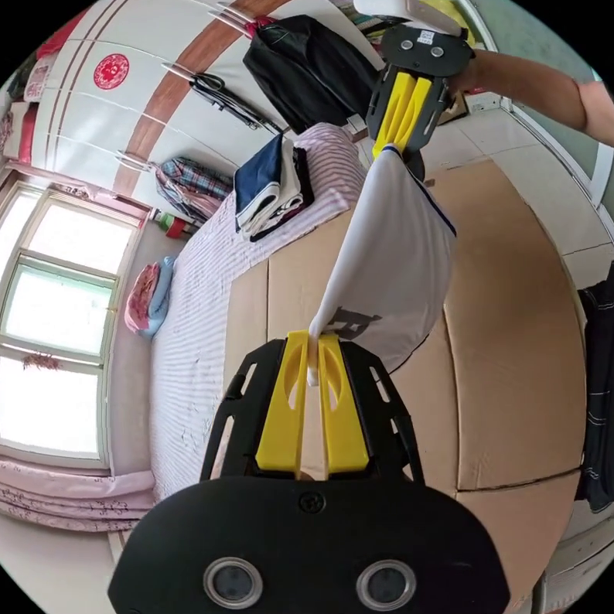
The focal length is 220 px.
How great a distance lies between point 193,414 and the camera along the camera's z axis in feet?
3.07

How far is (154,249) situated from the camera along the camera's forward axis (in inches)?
88.17

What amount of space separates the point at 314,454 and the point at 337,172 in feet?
2.80

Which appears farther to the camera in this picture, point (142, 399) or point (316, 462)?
point (142, 399)

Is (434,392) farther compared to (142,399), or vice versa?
(142,399)

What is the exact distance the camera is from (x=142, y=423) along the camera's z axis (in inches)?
60.32

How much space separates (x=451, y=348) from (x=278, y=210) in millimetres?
651

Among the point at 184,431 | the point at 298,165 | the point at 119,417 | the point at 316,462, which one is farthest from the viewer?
the point at 119,417

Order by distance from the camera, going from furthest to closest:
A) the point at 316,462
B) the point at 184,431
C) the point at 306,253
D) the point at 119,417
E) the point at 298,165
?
the point at 119,417
the point at 184,431
the point at 298,165
the point at 306,253
the point at 316,462

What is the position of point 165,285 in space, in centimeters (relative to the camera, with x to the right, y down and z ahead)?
(-126.1, -22.0, 170.2)

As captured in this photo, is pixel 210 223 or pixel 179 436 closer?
pixel 179 436

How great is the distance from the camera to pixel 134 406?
1.54 metres

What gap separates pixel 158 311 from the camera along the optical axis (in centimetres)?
162.1

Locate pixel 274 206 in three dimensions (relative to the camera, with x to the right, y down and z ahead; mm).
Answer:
(-106, -332, 673)

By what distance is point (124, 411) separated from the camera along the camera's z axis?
1.45 m

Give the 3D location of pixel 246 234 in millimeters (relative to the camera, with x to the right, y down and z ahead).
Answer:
(-236, -288, 818)

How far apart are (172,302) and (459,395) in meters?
1.90

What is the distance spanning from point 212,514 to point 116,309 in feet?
8.62

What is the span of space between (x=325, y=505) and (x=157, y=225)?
3.17 metres

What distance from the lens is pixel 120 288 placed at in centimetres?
188.2

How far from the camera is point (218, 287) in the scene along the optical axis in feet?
3.40

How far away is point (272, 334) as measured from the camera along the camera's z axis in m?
0.64

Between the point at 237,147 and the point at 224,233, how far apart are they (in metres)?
1.06
